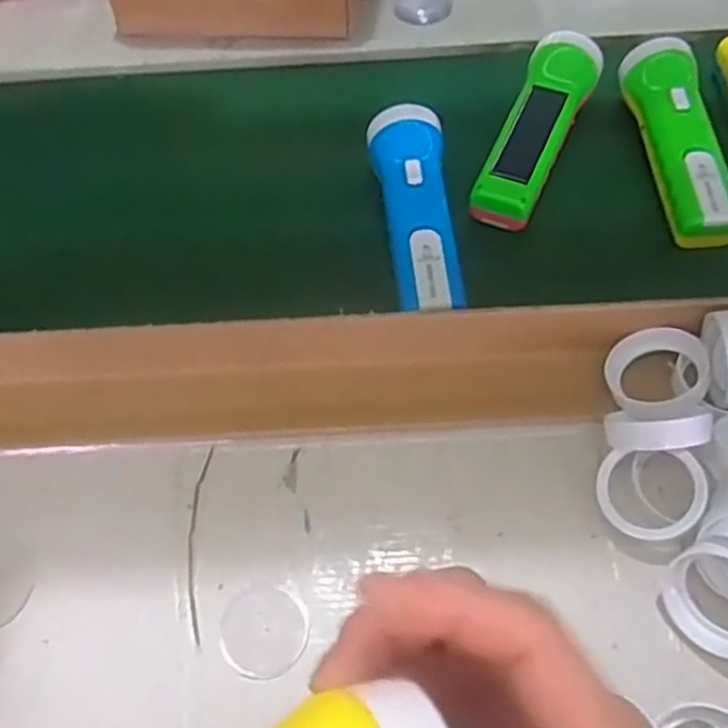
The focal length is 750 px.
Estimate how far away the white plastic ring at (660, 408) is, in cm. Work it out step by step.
Endpoints: (603, 373), (709, 373)
Real size ≈ 6.0 cm
Apparent size = 709 − 603 = 106 px
Depth = focal length × real size ÷ apparent size = 750 × 6.0 ÷ 106 = 42.5 cm
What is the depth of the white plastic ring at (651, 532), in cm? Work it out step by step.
Endpoints: (595, 495), (708, 495)
Real size ≈ 5.9 cm
Apparent size = 708 − 595 = 113 px
Depth = focal length × real size ÷ apparent size = 750 × 5.9 ÷ 113 = 39.2 cm
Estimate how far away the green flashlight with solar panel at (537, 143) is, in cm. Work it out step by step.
Endpoints: (581, 34), (487, 224)
Real size ≈ 15.4 cm
Apparent size = √((581 − 487)² + (224 − 34)²) = 212 px
Depth = focal length × real size ÷ apparent size = 750 × 15.4 ÷ 212 = 54.5 cm
